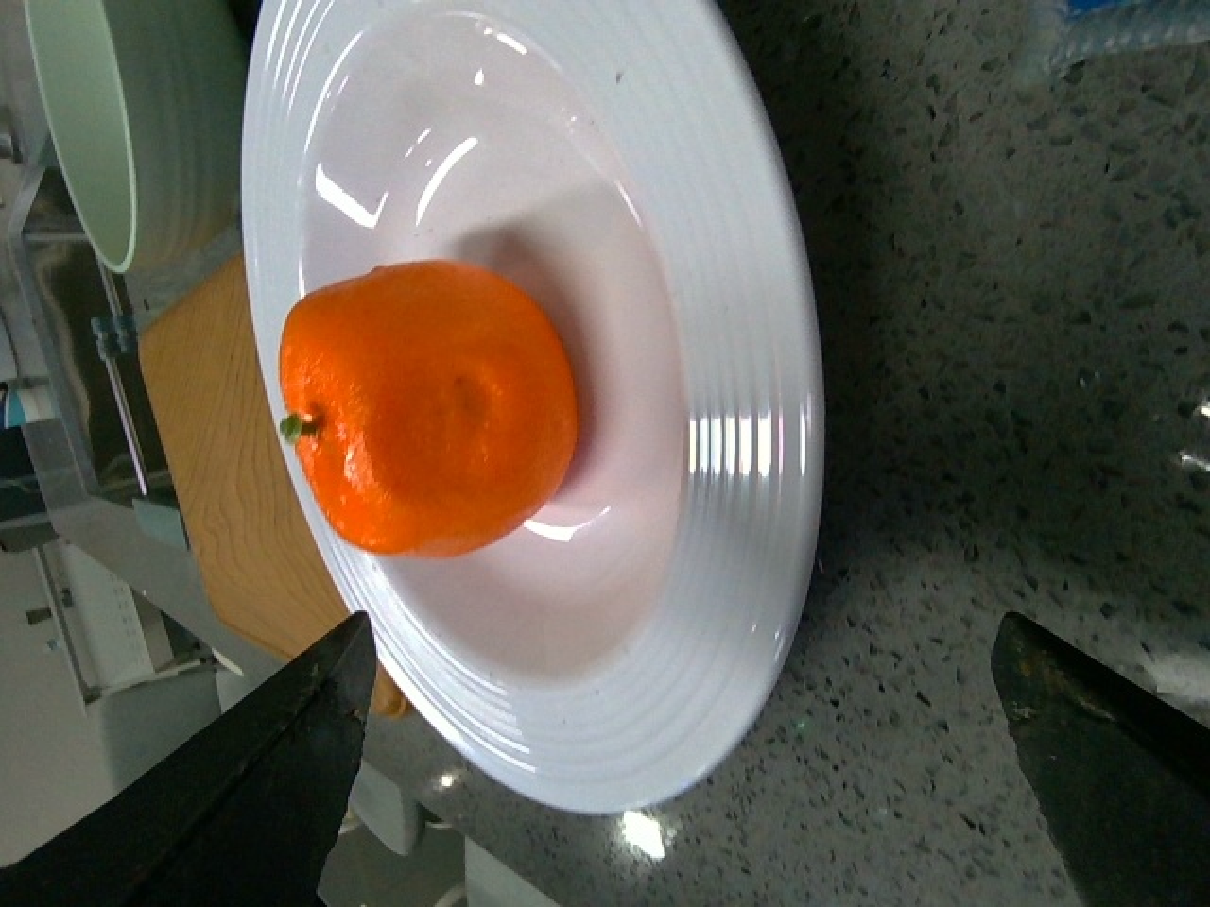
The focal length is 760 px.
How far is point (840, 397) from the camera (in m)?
0.141
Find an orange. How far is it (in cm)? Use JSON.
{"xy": [432, 405], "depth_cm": 15.7}
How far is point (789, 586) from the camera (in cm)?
11.7
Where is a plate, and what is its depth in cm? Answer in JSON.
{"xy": [757, 456], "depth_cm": 11.6}
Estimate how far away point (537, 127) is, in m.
0.169
